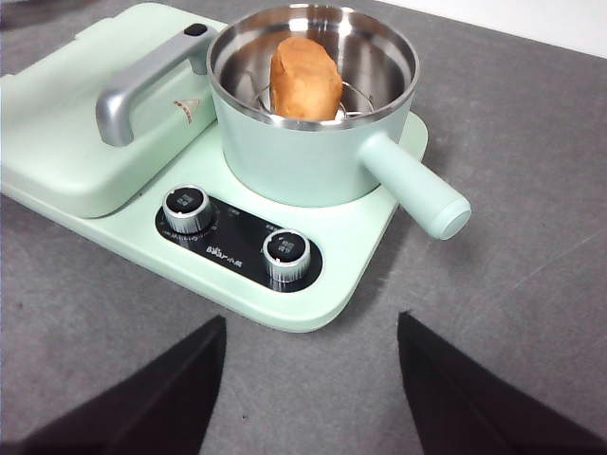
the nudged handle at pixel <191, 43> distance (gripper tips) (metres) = 0.307
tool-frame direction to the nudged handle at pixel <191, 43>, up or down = up
